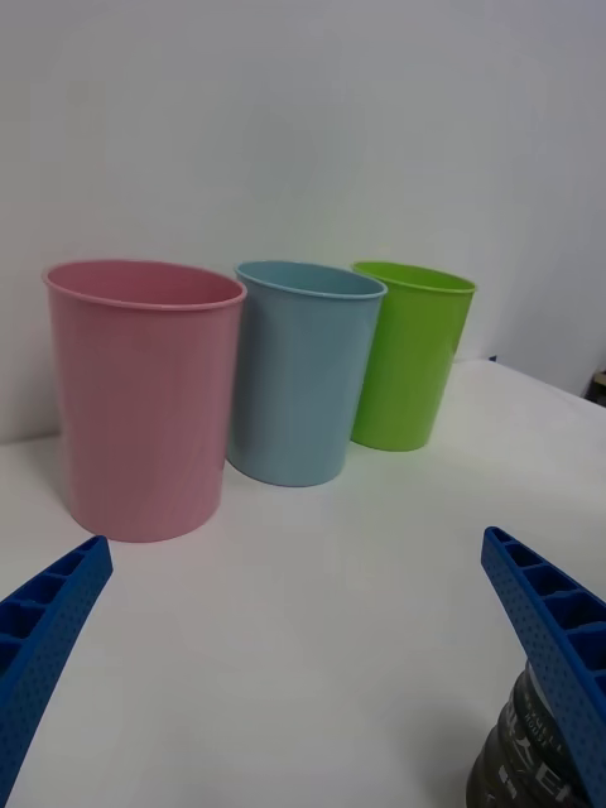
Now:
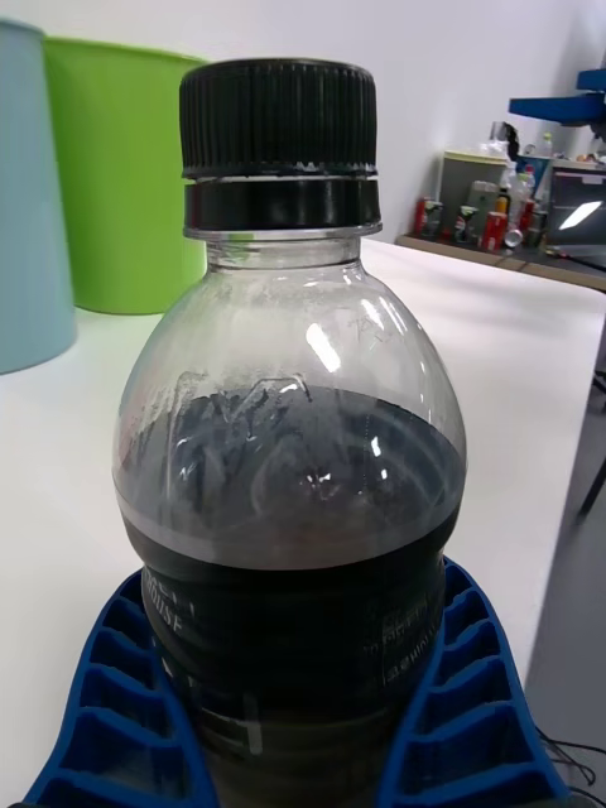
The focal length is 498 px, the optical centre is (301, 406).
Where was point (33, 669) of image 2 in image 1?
[362, 704]
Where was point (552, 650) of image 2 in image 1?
out of view
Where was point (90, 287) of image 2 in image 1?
[355, 425]
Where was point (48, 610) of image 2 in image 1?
[363, 671]
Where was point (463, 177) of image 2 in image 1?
out of view
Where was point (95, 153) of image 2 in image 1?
[388, 347]
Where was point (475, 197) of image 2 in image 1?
out of view
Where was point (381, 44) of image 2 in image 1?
out of view
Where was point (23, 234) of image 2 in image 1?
[343, 406]
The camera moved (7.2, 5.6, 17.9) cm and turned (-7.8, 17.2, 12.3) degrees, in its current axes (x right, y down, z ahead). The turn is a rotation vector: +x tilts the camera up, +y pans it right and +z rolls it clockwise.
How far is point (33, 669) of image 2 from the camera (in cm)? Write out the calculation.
Same point in image 1: (362, 704)
Lens distortion: small
With the camera's turn undone = (362, 704) rotated by (7.8, -17.2, -12.3) degrees = (264, 614)
Parallax in x = 264 - 33 = 231 px
Pixels from centre = 264 - 301 = -37 px
Depth = (focal length × move right - pixels from centre × move ahead) / parallax = (498 × 7.2 - (-37) × 17.9) / 231 = (3585.6 - (-662.3)) / 231 = 4247.9 / 231 = 18.4 cm
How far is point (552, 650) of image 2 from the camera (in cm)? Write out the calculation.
Same point in image 1: out of view, so can't triangulate
Depth by eye ≈ 107.8 cm
